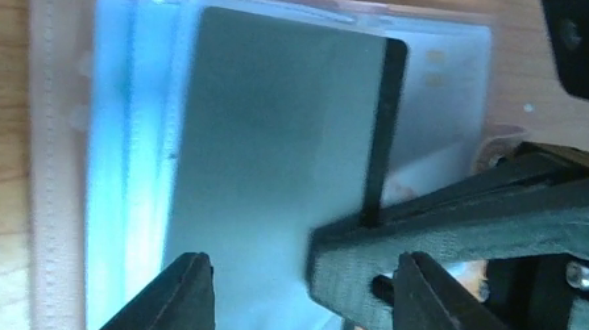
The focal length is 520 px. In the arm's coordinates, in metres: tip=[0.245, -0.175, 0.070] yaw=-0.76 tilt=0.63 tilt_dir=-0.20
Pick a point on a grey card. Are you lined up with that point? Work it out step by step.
Grey card: pixel (286, 147)
Spot straight below the gripper: (216, 219)
Offset right in the picture ≈ 0.017 m
Offset up in the picture ≈ 0.017 m
Picture right, in the arm's axes = (cos(yaw), sin(yaw)) = (cos(-0.76), sin(-0.76)) = (0.725, -0.689)
Picture up, in the arm's axes = (-sin(yaw), cos(yaw)) = (0.689, 0.725)
Move = offset right × picture right + offset up × picture up = 0.017 × (0.725, -0.689) + 0.017 × (0.689, 0.725) = (0.024, 0.001) m
Target = tip + move = (0.245, -0.175) + (0.024, 0.001) = (0.269, -0.174) m
Distance to move = √(0.024² + 0.001²) = 0.024 m
Lined up (within 0.02 m)? 0.024 ≥ 0.02, so no
